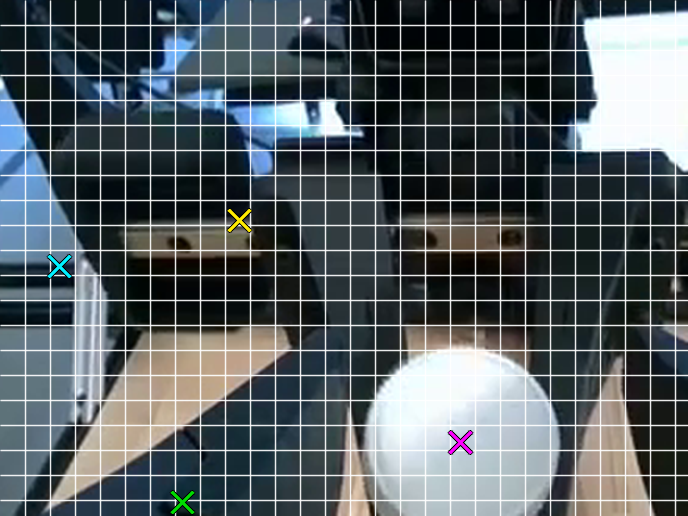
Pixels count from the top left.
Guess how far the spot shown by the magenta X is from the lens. 0.108 m
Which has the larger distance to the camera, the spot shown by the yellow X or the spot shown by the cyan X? the spot shown by the cyan X
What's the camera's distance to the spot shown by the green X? 0.063 m
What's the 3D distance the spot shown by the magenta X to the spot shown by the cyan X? 0.735 m
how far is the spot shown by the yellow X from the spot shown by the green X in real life 0.127 m
